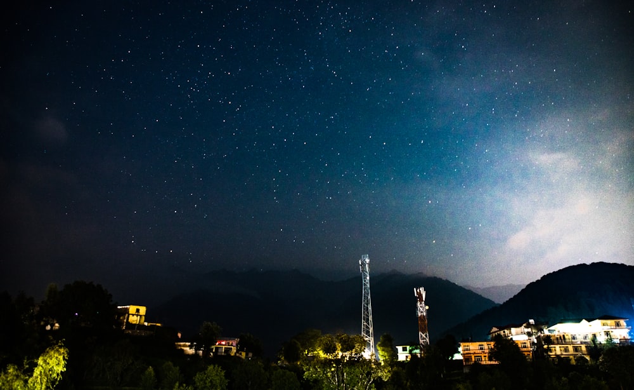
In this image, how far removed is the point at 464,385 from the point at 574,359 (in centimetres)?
4502

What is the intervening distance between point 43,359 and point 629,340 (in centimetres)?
9850

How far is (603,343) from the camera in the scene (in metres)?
76.6

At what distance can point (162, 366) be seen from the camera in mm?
48250

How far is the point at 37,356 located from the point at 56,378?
36.8 ft

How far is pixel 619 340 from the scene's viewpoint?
78.7m

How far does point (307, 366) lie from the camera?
3575 cm

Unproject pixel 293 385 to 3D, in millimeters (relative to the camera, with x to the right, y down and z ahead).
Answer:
(-2901, 23169, 47656)

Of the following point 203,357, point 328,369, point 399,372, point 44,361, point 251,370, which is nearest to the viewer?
point 44,361

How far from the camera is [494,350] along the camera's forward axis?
70.6 m

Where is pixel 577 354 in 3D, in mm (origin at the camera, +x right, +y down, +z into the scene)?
(51224, 31307, 76688)

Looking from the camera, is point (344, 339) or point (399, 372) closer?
point (344, 339)

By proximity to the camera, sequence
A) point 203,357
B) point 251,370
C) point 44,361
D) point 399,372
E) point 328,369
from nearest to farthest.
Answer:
point 44,361 → point 328,369 → point 251,370 → point 399,372 → point 203,357

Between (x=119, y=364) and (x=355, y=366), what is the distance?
29411 mm

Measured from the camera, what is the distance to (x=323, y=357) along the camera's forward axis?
39.6 m

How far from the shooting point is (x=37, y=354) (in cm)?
3359

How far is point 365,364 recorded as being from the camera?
1420 inches

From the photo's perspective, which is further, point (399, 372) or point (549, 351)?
point (549, 351)

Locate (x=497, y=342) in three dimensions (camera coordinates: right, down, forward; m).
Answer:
(31.66, 25.76, 68.56)

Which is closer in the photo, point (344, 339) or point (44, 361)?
point (44, 361)

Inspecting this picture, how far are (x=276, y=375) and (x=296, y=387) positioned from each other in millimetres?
2838

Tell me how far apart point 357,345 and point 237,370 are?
17.4m

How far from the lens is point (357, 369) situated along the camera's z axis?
114ft
